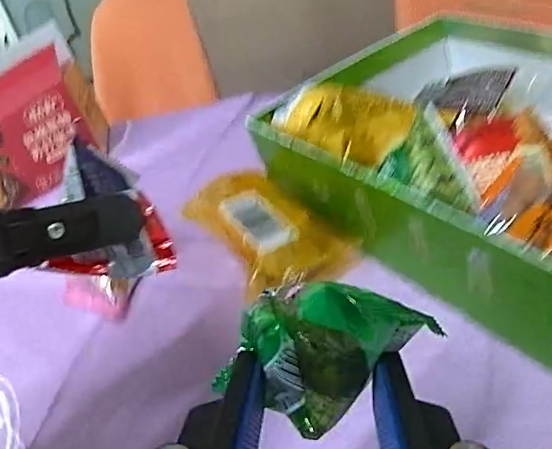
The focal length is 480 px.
Prompt: What's the distance from my viewpoint to the green snack packet at pixel x=324, y=350? Tell me briefly.
Response: 0.104 m from the camera.

Prompt: how far away is the surface at x=193, y=170 from the green snack packet at pixel x=324, y=350
Tell me briefly.
Response: 0.342 m

Prompt: Now find how far the surface at x=342, y=209 is from the surface at x=346, y=101. Tell me briefly.
Response: Close to 0.063 m.

Prompt: What's the 3D distance the surface at x=132, y=234 to the surface at x=445, y=92? Answer in a sentence.
Response: That's roughly 0.245 m.

Prompt: What is the distance between the surface at x=107, y=72 and the surface at x=169, y=227, measured point to point? Tell me briefly.
Response: Around 0.816 m, point to point.

